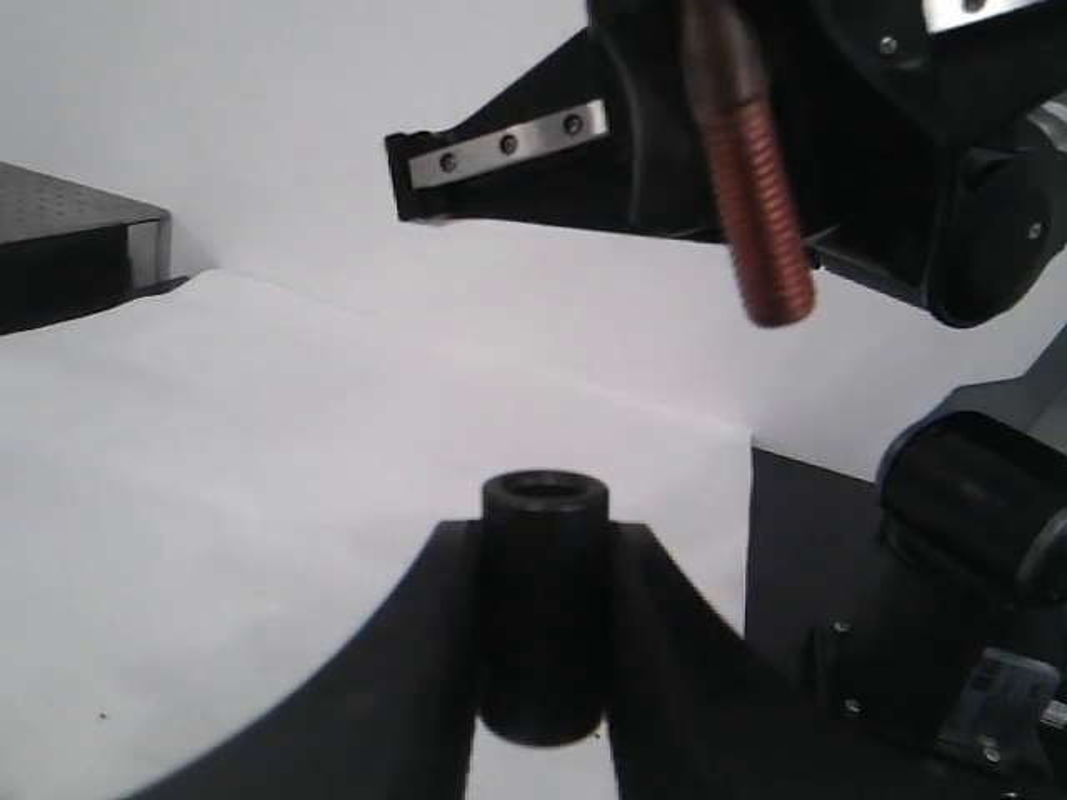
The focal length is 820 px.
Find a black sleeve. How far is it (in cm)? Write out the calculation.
Pixel: (542, 609)
Endpoints: (544, 470), (544, 747)
Apparent span = 747 − 470 = 277 px
Physical span ≈ 3.5 cm
Depth = focal length × physical span / apparent span = 820 × 3.5 / 277 = 10.4 cm
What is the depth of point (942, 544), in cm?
42.8
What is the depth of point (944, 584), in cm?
43.3
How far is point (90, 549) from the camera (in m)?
0.450
